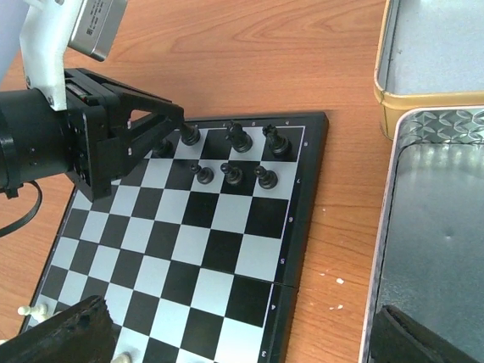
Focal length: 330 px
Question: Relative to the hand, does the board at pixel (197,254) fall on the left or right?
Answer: left

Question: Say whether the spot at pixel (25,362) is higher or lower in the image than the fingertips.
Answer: lower

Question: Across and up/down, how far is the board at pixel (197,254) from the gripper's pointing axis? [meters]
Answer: left 0.038, then down 0.094

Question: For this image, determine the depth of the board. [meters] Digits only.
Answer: 0.276

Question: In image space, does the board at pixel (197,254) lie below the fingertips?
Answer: no

